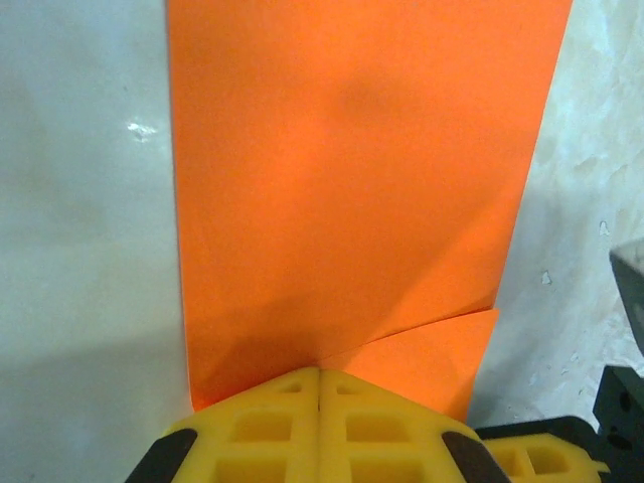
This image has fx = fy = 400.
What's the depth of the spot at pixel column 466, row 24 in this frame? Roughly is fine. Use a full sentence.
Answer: The distance from the camera to the spot at pixel column 466, row 24 is 92mm.
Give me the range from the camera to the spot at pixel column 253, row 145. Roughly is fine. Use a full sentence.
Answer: Judging by eye, the spot at pixel column 253, row 145 is 69mm from the camera.
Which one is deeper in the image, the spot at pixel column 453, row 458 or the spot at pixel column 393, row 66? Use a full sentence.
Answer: Comparing the spot at pixel column 453, row 458 and the spot at pixel column 393, row 66, the more distant object is the spot at pixel column 393, row 66.
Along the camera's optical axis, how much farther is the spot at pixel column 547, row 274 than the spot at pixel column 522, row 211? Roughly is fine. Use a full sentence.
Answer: Seen from the camera, the spot at pixel column 547, row 274 lies further off than the spot at pixel column 522, row 211 by about 27mm.
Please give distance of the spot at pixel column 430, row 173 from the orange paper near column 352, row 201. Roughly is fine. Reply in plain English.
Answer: Straight-line distance, the spot at pixel column 430, row 173 to the orange paper near column 352, row 201: 25mm.
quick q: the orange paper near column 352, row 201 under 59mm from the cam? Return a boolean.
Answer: False
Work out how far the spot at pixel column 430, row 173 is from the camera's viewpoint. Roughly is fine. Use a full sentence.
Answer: In this image, the depth of the spot at pixel column 430, row 173 is roughly 98mm.
